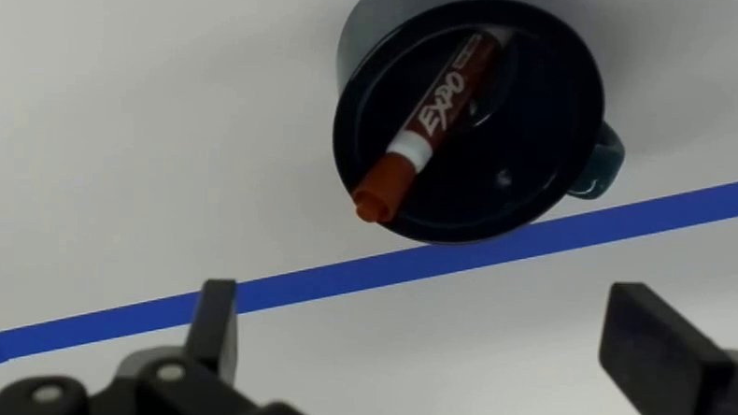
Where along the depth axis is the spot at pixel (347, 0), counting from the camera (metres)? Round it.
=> 0.33 m
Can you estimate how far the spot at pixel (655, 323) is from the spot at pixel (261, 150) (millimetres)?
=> 261 mm
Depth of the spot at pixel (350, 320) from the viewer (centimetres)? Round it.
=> 44 cm
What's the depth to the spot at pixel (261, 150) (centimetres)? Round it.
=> 37 cm
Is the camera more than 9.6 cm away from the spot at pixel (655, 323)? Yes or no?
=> yes
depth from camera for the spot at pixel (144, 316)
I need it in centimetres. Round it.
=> 42 cm
